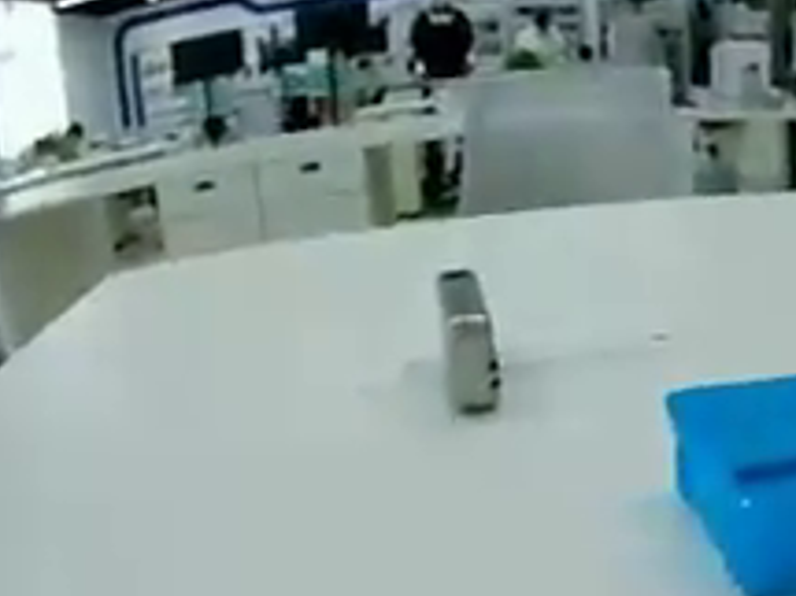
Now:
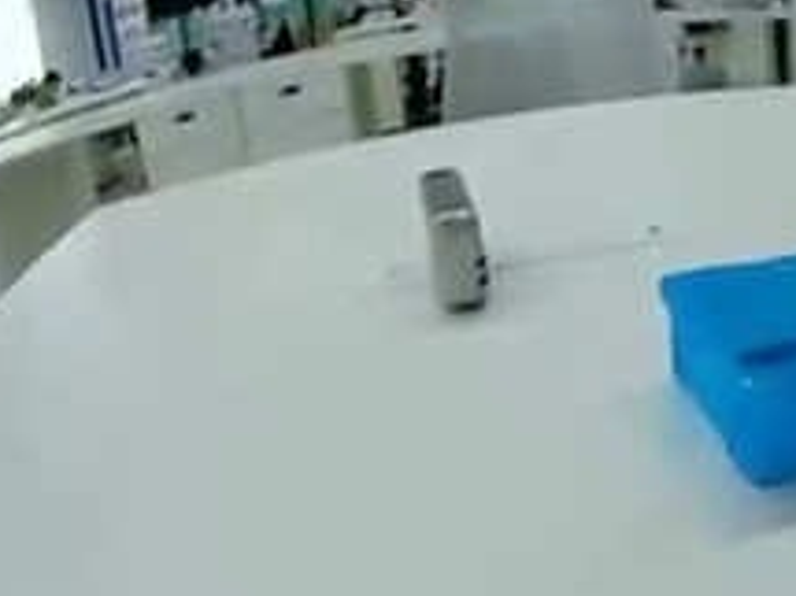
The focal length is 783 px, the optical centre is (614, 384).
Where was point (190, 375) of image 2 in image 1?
[203, 456]
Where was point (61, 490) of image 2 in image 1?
[72, 558]
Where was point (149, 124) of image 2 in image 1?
[169, 188]
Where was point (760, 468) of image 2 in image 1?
[757, 584]
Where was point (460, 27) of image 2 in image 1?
[480, 116]
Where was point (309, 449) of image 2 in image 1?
[319, 541]
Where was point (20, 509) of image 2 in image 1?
[30, 572]
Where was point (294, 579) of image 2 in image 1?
out of view
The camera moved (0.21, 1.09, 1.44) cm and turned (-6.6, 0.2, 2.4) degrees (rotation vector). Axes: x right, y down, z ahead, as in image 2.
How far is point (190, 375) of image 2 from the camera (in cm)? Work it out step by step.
Match in image 1: (203, 456)
Lens distortion: too large to triangulate
Depth: about 46.4 cm
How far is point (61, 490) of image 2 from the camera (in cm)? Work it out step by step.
Match in image 1: (72, 558)
Lens distortion: too large to triangulate
Depth: about 36.1 cm
